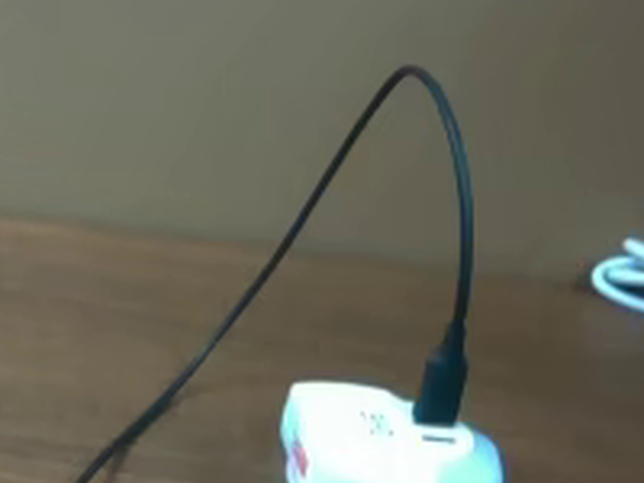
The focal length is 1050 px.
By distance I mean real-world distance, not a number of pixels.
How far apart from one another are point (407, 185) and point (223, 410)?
0.227 m

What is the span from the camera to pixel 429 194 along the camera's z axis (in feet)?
2.136

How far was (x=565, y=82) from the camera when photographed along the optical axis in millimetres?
636

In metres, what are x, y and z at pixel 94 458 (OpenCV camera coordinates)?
(-0.091, 0.088, 0.413)

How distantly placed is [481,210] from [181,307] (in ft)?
0.672

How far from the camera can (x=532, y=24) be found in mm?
618

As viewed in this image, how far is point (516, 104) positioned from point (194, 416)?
28.5 cm

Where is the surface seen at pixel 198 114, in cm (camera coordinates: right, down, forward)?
(-7.2, -7.3, 60.6)

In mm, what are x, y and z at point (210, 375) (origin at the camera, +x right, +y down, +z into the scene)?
(-53, 63, 495)

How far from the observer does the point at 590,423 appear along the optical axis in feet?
1.748

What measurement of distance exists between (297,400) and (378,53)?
265mm

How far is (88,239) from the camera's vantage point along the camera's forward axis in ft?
1.966

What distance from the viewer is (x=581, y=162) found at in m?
0.659

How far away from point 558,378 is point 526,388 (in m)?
0.023

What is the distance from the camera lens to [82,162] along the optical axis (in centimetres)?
60.6

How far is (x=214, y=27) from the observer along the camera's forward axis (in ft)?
1.924

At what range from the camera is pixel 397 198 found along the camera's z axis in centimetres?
64.9
